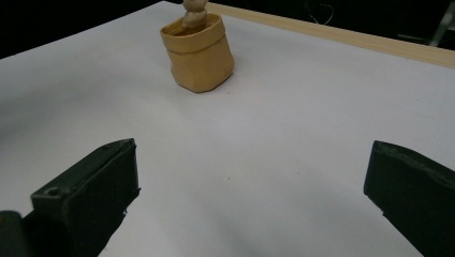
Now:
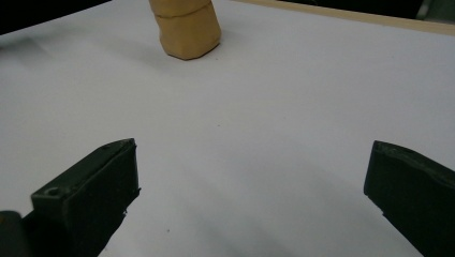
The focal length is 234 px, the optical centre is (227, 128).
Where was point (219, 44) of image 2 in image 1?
[232, 74]
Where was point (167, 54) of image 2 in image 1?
[179, 84]
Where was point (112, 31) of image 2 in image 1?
[124, 52]
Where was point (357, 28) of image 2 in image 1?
[378, 61]
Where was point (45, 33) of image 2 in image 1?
[60, 52]
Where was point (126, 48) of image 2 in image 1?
[137, 74]
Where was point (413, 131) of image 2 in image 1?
hidden
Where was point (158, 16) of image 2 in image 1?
[170, 51]
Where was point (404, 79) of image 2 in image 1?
[429, 132]
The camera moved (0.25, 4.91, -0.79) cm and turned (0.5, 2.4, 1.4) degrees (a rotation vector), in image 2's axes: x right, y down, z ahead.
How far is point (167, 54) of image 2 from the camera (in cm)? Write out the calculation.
Same point in image 1: (179, 84)
Lens distortion: small
With the camera's turn undone = (179, 84) rotated by (-0.5, -2.4, -1.4) degrees = (168, 87)
Disparity in y = 87 - 54 = 33 px
Pixels from centre = 87 - 128 = -41 px
Depth = (focal length × move down - pixels from centre × move ahead) / disparity = (234 × 4.91 - (-41) × (-0.79)) / 33 = (1148.94 - 32.39) / 33 = 1116.55 / 33 = 33.8 cm
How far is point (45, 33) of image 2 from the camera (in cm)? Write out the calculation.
Same point in image 1: (60, 52)
Lens distortion: small
With the camera's turn undone = (60, 52) rotated by (-0.5, -2.4, -1.4) degrees = (43, 56)
Disparity in y = 56 - 33 = 23 px
Pixels from centre = 56 - 128 = -72 px
Depth = (focal length × move down - pixels from centre × move ahead) / disparity = (234 × 4.91 - (-72) × (-0.79)) / 23 = (1148.94 - 56.88) / 23 = 1092.06 / 23 = 47.5 cm
